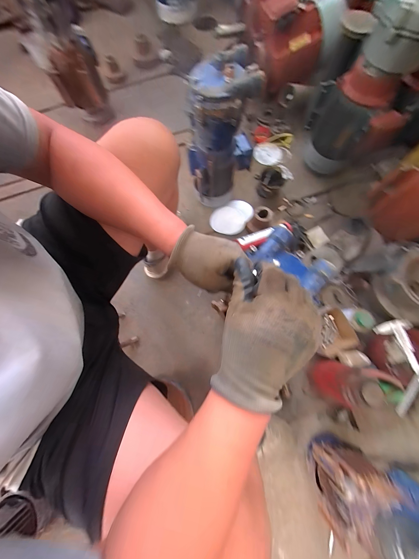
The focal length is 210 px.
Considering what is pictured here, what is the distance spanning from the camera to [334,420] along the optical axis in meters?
0.768

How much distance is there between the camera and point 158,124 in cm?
38.2

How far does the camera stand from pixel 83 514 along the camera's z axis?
0.259 m

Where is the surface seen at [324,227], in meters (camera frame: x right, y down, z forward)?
(0.516, -0.233, 0.939)

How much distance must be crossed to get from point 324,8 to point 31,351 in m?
1.588

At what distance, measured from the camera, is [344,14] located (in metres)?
0.793

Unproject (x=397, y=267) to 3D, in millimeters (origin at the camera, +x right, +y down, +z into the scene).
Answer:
(668, -44, 741)

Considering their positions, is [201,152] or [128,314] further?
[128,314]

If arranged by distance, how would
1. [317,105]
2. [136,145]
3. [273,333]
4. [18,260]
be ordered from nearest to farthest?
[273,333] → [18,260] → [136,145] → [317,105]

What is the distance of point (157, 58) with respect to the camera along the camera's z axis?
4.119 ft

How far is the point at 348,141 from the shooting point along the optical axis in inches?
31.71

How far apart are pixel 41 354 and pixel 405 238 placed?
3.555ft

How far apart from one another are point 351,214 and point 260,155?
20.65 inches

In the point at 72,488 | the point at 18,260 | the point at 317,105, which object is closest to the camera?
the point at 18,260

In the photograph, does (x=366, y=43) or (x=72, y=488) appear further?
(x=366, y=43)

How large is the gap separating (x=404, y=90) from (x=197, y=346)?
3.921 feet

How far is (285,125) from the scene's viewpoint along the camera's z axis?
1.015 metres

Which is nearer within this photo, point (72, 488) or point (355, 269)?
point (72, 488)

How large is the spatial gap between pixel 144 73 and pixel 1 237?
1.448m

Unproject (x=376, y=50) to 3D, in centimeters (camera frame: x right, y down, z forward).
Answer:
(48.9, -67.0, 61.1)

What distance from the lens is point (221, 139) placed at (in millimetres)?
641

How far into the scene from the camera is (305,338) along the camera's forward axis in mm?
203

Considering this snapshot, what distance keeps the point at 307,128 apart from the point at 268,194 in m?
0.324
